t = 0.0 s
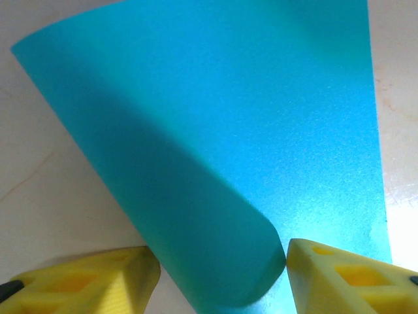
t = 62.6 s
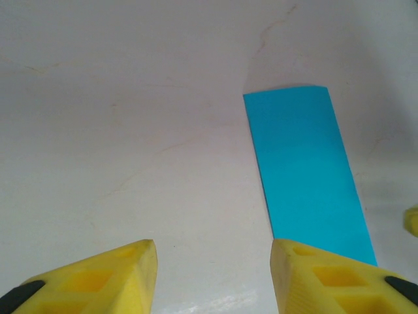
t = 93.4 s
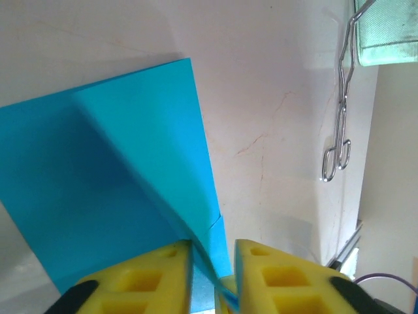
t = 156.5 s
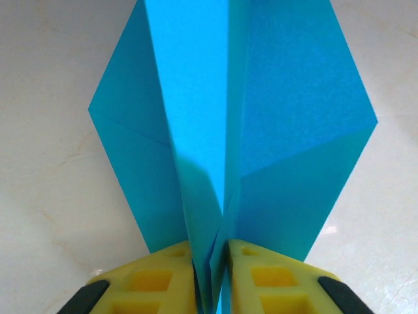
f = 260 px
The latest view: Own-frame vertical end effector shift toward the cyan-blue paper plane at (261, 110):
Up.
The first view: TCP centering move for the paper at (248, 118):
1 cm right, 5 cm up.
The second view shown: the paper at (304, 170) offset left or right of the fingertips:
8 cm right.
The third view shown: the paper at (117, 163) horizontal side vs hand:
Left.
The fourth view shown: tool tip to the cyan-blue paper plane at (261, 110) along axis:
2 cm.
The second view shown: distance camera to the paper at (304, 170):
23 cm.
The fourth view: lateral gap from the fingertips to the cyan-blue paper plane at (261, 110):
2 cm right.
